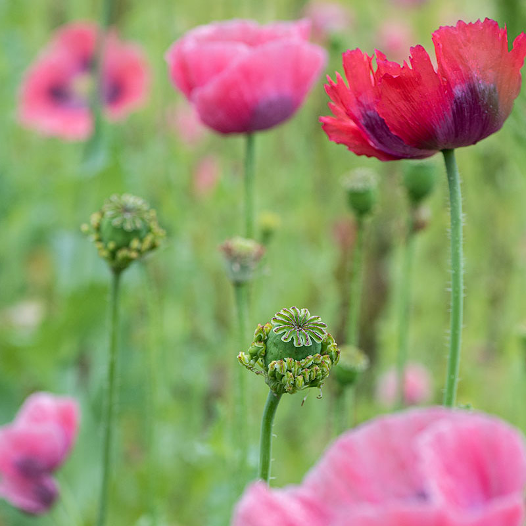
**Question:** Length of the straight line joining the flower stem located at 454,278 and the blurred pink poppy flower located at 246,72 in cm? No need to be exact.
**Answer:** 24 cm

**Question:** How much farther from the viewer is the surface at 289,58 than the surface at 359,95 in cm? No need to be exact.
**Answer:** 20 cm

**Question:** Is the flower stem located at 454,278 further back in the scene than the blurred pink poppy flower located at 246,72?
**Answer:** no

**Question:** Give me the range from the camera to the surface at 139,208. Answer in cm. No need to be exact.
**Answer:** 55 cm

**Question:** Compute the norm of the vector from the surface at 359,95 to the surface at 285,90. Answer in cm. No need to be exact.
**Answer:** 21 cm

